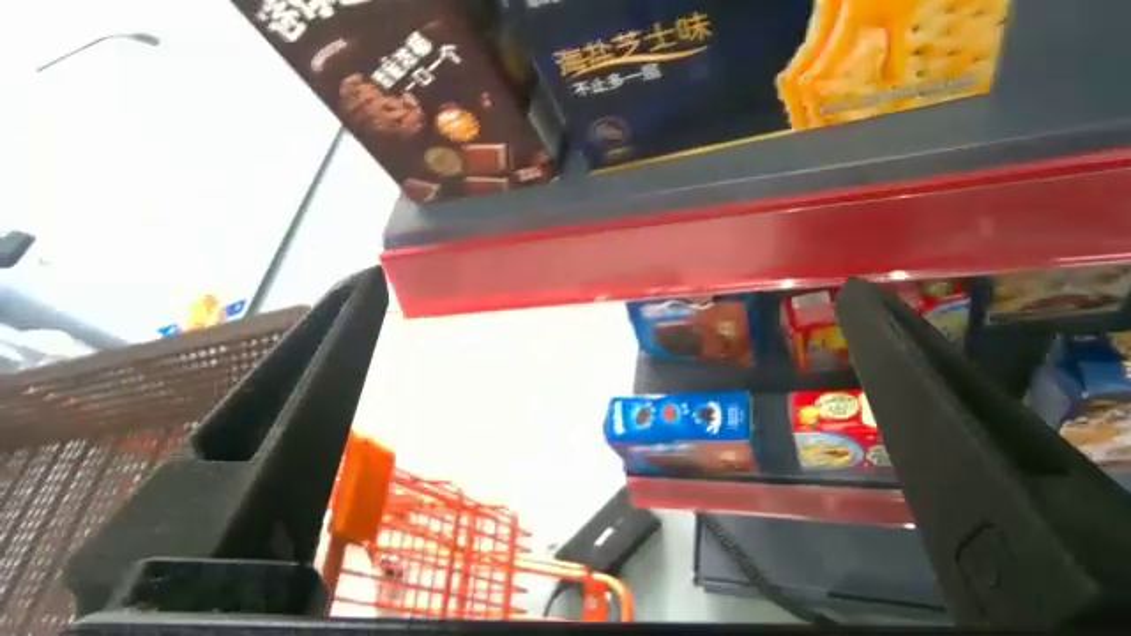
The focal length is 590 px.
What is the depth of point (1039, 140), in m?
0.18
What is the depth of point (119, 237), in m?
1.39
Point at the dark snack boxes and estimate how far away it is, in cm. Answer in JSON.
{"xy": [709, 71], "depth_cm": 19.6}
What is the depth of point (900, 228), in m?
0.20
